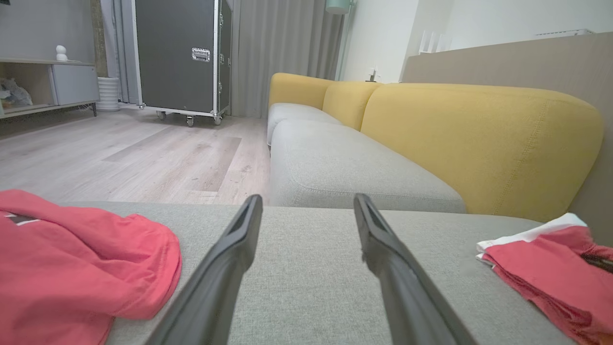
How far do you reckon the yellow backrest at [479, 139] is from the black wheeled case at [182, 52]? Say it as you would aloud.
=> Two hundred forty-one centimetres
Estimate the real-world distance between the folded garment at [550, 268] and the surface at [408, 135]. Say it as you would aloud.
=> Ninety centimetres
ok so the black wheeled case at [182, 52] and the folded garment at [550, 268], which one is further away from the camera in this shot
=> The black wheeled case
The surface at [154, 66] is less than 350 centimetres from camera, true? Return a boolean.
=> True
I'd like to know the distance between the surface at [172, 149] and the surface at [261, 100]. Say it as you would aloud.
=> Two hundred one centimetres
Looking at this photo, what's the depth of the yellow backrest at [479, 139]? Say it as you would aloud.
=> Seventy-three centimetres
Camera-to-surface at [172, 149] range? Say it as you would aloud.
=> One hundred sixty-nine centimetres
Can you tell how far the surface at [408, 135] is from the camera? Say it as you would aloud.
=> One hundred nine centimetres
